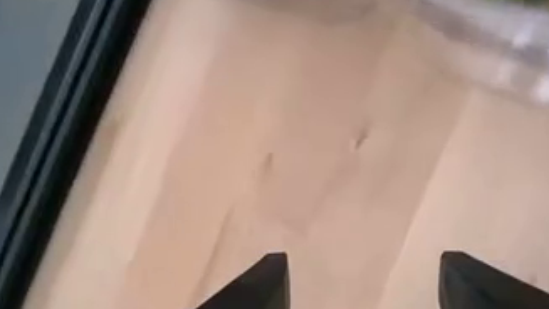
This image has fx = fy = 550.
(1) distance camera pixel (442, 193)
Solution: 24.3 centimetres.
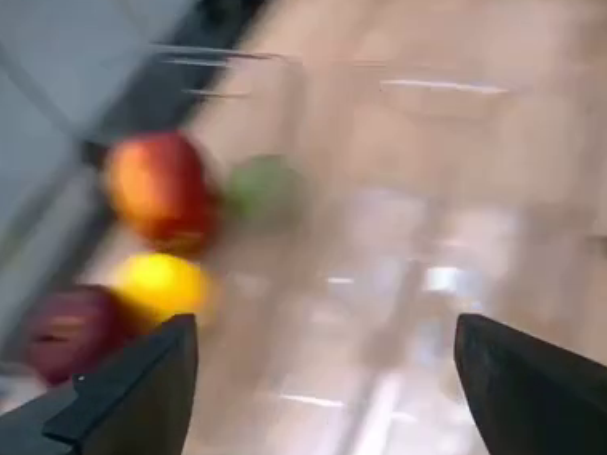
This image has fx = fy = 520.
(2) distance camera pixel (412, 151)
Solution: 42.5 centimetres.
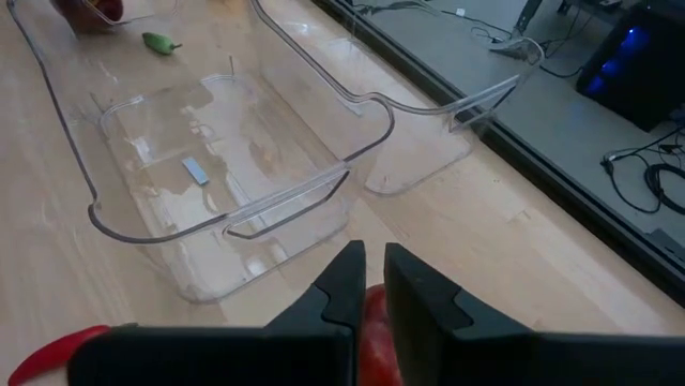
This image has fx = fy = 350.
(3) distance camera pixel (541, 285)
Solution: 27.9 centimetres.
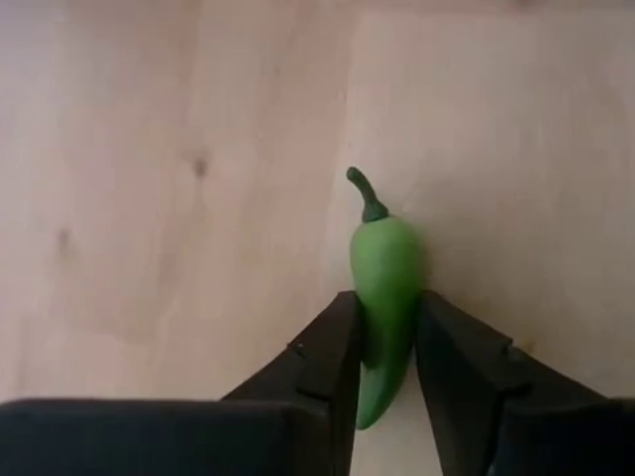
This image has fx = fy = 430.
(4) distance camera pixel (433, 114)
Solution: 11.0 centimetres.
